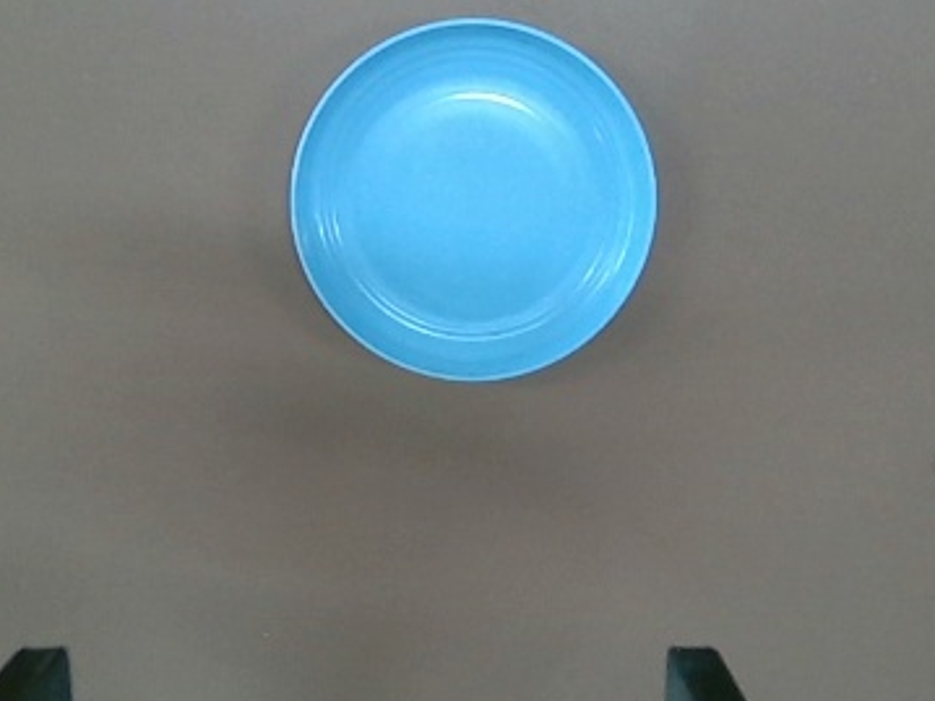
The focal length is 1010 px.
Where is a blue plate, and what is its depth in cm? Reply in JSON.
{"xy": [477, 199], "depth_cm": 56.1}
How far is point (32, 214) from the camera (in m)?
0.574
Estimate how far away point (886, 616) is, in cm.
62.5
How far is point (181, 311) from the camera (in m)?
0.586
